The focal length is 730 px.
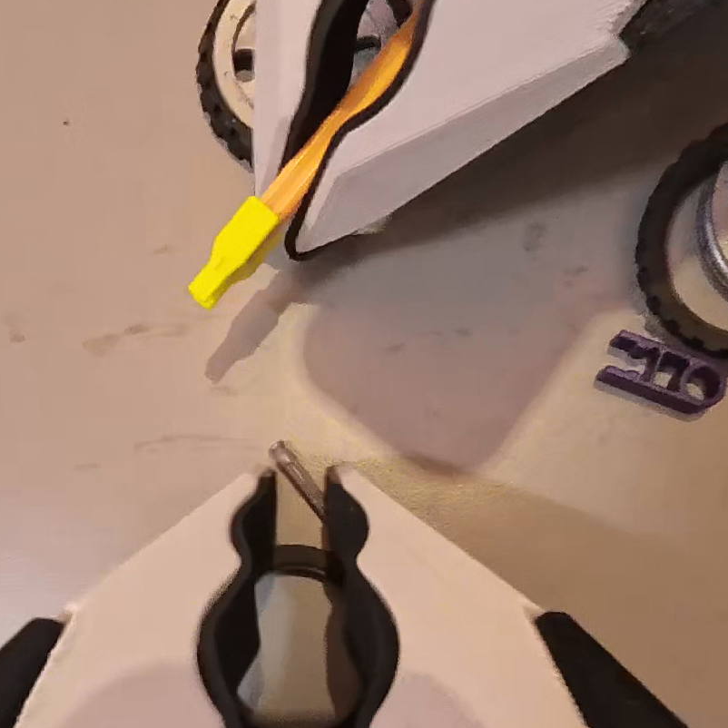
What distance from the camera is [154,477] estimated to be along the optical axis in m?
0.15

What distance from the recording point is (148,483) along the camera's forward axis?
0.15 m

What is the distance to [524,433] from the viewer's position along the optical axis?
15.8cm

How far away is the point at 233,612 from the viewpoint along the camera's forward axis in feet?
0.30

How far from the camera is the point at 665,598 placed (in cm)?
14.9
